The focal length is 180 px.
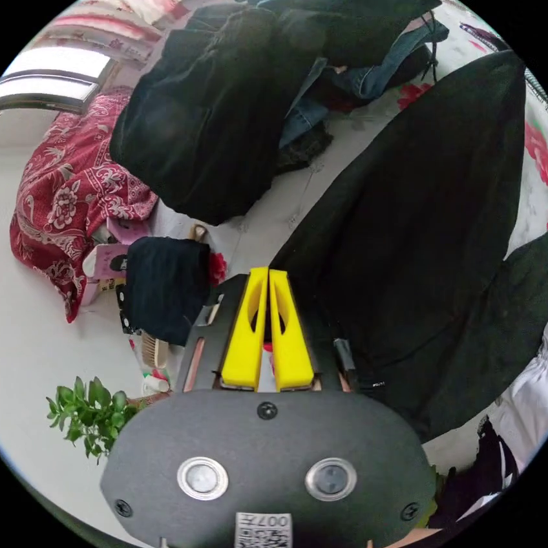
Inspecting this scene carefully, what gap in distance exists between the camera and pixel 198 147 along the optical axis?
19.4 cm

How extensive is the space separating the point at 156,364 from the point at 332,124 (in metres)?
0.792

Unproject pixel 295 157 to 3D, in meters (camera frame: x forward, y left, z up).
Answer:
(0.271, -0.036, 0.198)

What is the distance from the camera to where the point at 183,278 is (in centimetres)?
37.2

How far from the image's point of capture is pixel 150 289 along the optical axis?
413 mm

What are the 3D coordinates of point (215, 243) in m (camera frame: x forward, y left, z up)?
(0.417, 0.140, 0.073)

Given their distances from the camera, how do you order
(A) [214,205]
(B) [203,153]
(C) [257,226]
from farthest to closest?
1. (C) [257,226]
2. (A) [214,205]
3. (B) [203,153]

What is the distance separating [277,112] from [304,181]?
0.141 metres

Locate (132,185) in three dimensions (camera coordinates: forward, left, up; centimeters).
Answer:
(48.0, 50.5, 31.3)

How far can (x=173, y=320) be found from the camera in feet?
1.310

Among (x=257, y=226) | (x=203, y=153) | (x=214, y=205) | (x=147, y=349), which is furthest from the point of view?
(x=147, y=349)

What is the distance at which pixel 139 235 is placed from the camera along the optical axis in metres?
0.543

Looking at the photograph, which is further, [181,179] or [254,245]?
[254,245]

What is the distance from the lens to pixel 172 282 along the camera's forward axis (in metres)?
0.383

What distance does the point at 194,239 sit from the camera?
0.409 meters

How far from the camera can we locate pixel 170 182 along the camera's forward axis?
0.239 meters

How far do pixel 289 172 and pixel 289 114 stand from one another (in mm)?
117

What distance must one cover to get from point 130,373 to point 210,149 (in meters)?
0.989

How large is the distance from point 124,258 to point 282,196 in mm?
575

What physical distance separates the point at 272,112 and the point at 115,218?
1.901 ft

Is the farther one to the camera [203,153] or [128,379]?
[128,379]

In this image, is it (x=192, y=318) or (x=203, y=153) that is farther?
(x=192, y=318)

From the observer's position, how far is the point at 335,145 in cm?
27.5
